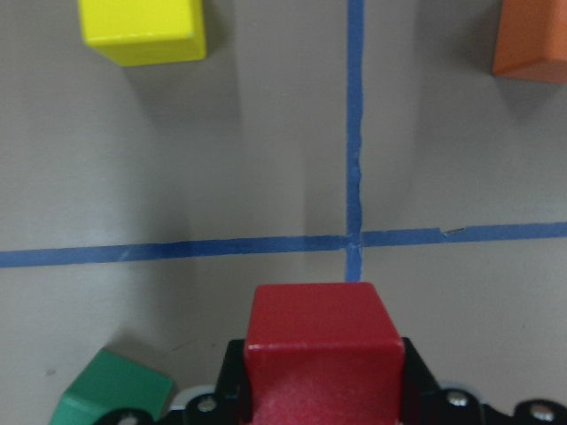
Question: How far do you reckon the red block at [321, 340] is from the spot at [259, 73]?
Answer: approx. 6.4 in

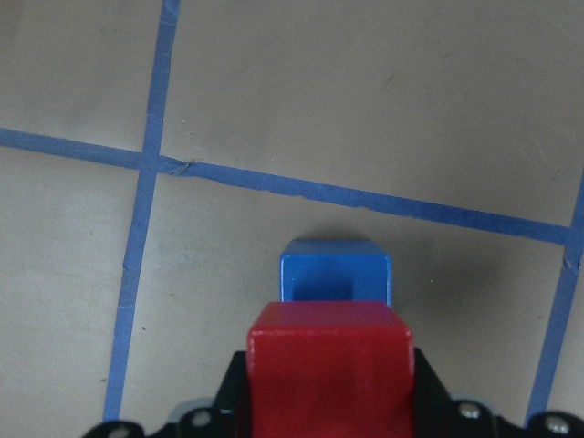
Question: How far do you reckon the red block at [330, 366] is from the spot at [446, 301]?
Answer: approx. 5.0 in

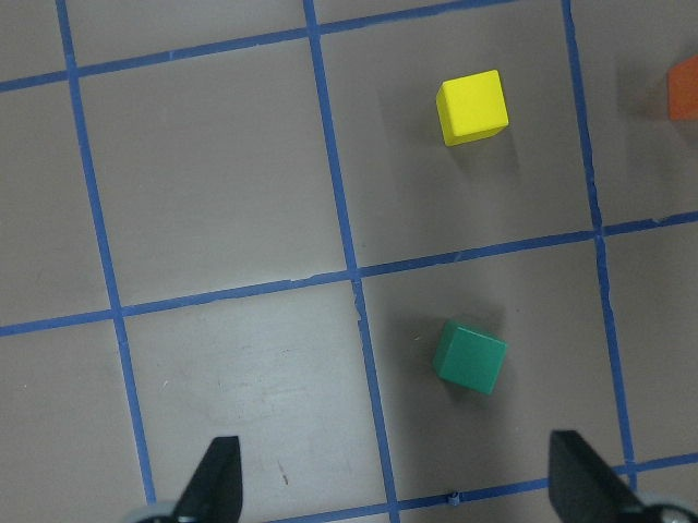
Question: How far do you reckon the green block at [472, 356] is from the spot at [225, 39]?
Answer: approx. 14.9 in

